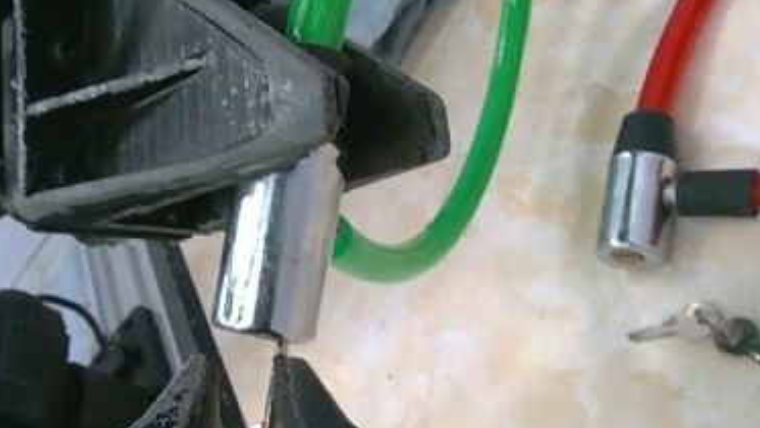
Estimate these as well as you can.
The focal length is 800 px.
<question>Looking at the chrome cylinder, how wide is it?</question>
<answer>0.020 m</answer>
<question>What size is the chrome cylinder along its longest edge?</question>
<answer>0.031 m</answer>
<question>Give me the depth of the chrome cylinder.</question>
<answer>0.153 m</answer>
